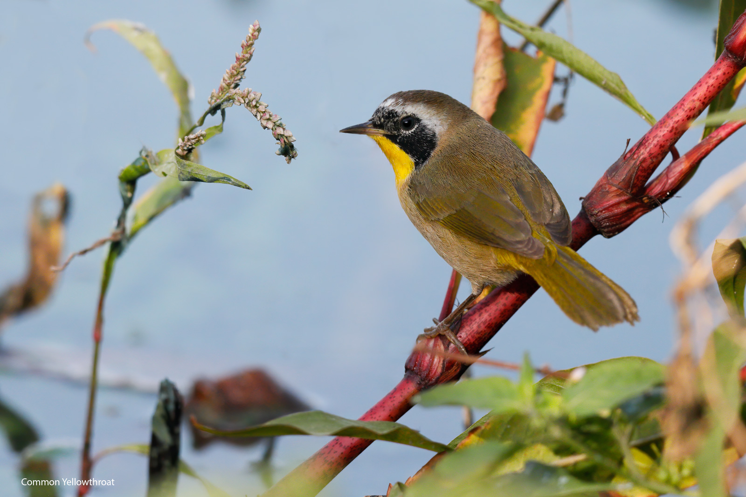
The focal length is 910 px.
How much jaw opening does the curled dry leaf located at x=238, y=403 require in m? Digits only.
Answer: 0.029
camera to the common yellowthroat distance pls
Give it in m. Digits only.
Answer: 0.301
Is the thin green stem located at x=95, y=364 nearer to the camera than the curled dry leaf located at x=238, y=403, or the other way round?
Answer: thin green stem
